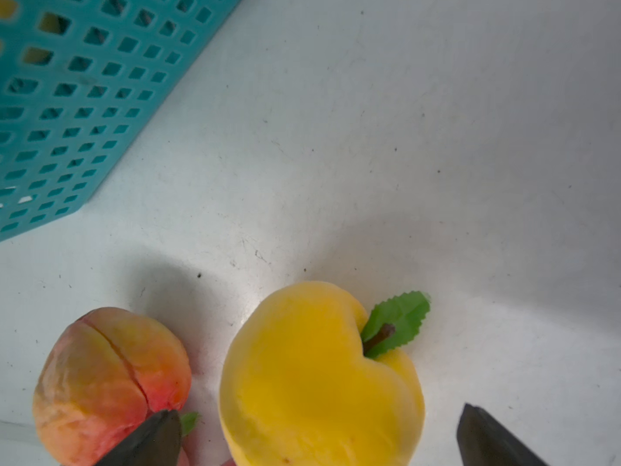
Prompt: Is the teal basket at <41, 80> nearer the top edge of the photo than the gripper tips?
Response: yes

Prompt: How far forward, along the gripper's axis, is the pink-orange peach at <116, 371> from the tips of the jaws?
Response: roughly 37 mm

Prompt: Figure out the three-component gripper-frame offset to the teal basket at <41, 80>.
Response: 86 mm left; 94 mm up; 40 mm forward

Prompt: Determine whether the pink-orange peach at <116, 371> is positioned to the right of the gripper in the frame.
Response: no

